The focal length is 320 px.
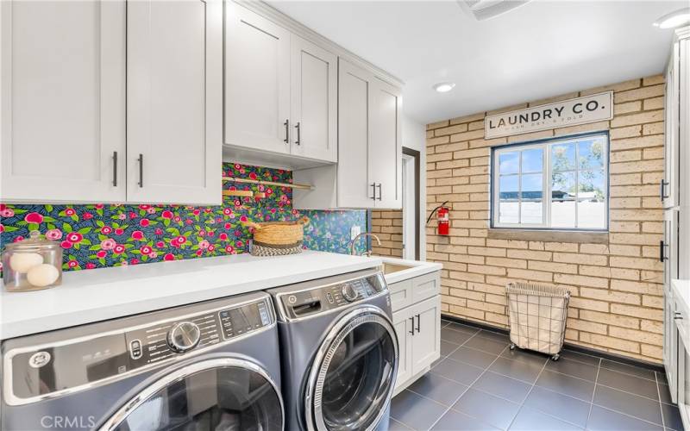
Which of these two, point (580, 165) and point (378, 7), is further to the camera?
point (580, 165)

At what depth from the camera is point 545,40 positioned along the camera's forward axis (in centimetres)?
205

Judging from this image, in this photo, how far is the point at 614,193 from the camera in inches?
110

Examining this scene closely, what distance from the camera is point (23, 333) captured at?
745 mm

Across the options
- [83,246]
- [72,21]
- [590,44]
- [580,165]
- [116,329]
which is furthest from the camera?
[580,165]

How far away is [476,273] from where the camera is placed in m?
3.62

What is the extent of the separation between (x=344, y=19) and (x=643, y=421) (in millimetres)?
3106

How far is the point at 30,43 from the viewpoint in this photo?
1030 mm

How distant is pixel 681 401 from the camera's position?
200 centimetres

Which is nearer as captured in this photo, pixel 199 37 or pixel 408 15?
pixel 199 37

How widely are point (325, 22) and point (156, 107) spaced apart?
3.63 feet

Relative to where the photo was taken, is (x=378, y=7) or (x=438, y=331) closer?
(x=378, y=7)

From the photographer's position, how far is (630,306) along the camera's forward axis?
271 centimetres

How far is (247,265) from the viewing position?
1.55 m

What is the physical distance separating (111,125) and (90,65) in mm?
215

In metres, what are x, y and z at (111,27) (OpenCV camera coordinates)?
(-0.88, -0.71, 1.18)

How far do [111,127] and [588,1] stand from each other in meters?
2.37

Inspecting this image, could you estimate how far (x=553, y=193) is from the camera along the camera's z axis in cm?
324

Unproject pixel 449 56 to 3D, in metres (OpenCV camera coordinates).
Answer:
(0.75, -1.14, 2.27)

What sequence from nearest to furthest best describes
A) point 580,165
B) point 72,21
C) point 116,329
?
1. point 116,329
2. point 72,21
3. point 580,165

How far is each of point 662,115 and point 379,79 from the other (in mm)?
2345

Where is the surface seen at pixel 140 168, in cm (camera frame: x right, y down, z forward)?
(-81, -19, 125)

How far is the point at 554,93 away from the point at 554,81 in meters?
0.34
